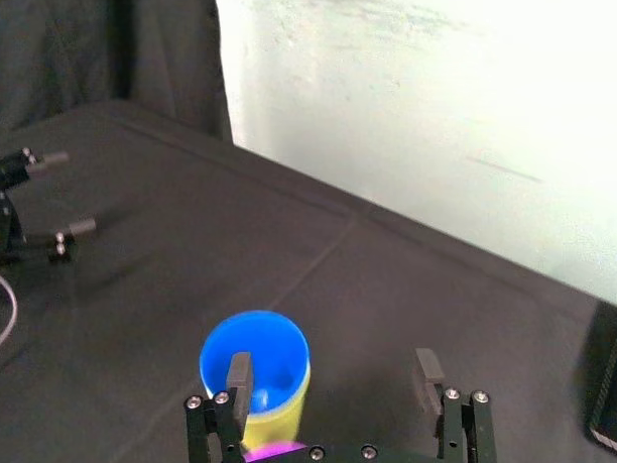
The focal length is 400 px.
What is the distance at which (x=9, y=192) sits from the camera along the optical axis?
53.1 cm

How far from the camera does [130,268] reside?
418 mm

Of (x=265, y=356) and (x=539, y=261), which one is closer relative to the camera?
(x=265, y=356)

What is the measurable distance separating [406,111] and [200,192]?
1.293 feet

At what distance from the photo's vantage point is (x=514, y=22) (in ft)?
1.73

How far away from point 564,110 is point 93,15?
29.82 inches

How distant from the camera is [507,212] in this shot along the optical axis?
672mm

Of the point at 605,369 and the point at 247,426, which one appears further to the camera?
the point at 605,369

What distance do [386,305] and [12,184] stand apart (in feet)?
1.12

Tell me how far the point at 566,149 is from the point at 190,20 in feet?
2.21

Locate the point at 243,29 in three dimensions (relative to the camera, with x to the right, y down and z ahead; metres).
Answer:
(-0.139, -0.430, 0.845)

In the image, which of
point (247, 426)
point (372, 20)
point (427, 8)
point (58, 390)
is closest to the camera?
point (247, 426)

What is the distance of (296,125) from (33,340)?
2.202ft

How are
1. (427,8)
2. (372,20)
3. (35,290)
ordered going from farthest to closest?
(372,20)
(427,8)
(35,290)

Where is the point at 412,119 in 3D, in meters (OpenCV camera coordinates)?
(0.183, -0.197, 0.699)

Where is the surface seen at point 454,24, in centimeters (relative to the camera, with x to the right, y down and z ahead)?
(21.2, -30.1, 57.7)

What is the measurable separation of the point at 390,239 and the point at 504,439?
0.22m

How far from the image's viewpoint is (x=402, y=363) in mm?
330

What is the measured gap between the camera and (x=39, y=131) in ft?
2.18

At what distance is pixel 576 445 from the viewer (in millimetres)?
279

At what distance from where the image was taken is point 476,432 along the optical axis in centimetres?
13.8

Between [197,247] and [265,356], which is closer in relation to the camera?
[265,356]

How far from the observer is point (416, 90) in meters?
0.67
